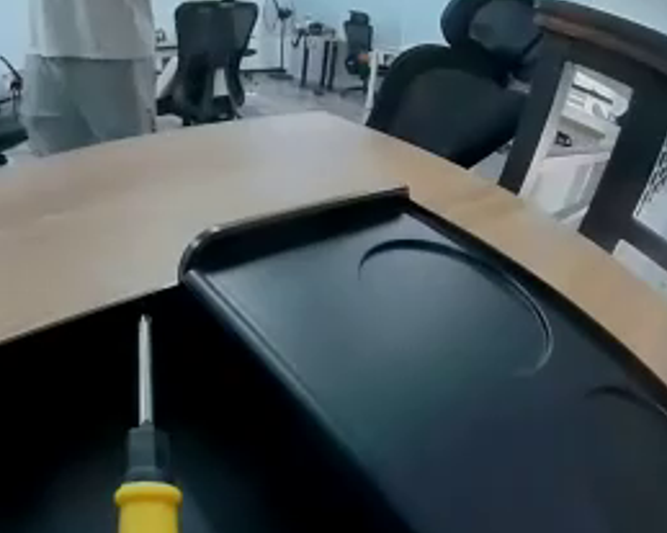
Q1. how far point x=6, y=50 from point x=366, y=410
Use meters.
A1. 5.291 m

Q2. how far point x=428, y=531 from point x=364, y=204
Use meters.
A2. 0.152 m

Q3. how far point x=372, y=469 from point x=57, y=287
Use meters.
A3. 0.233 m

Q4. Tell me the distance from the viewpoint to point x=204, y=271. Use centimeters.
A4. 14.6 cm

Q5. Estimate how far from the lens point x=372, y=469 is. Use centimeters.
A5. 10.0 cm

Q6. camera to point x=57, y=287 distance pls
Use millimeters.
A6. 219 mm

